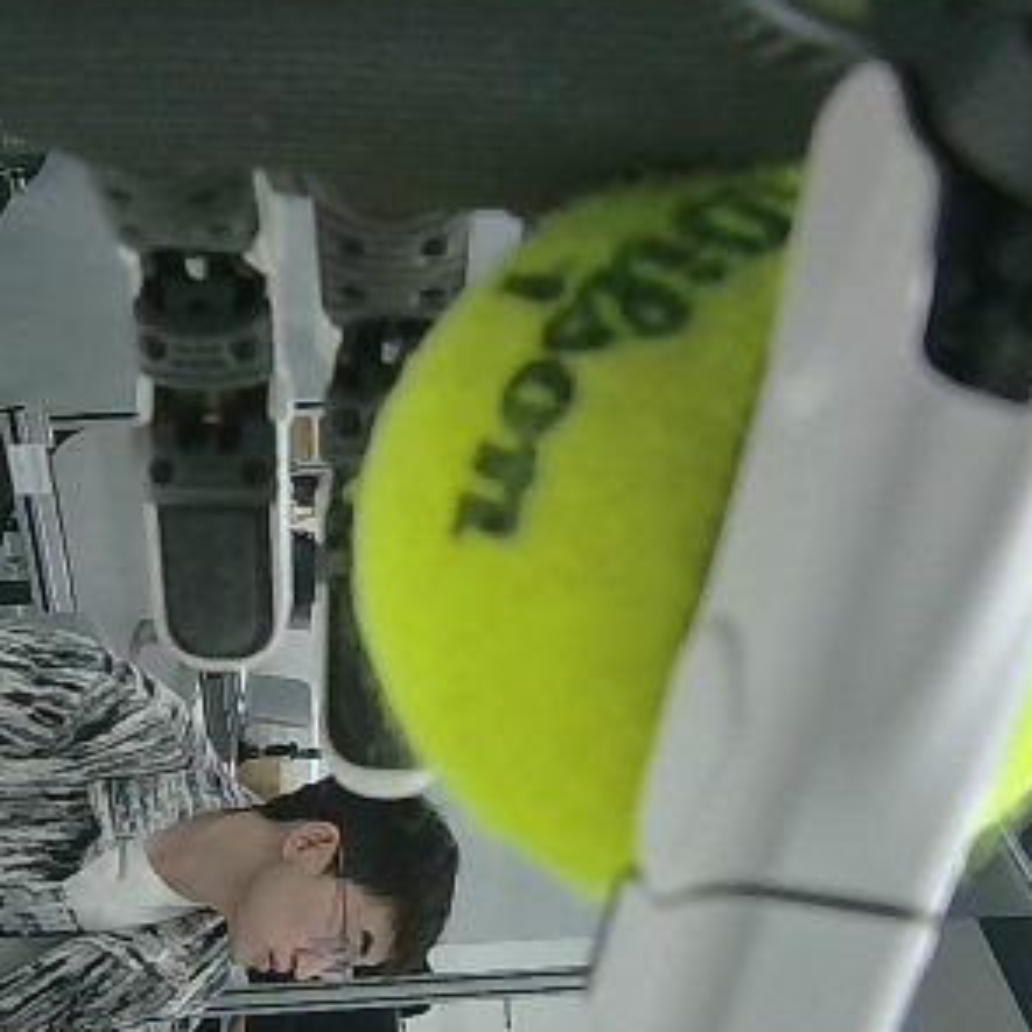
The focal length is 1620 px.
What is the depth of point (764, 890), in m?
0.098
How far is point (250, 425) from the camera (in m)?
0.196
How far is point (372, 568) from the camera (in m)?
0.122
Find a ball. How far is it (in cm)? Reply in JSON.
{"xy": [568, 421], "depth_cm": 10.8}
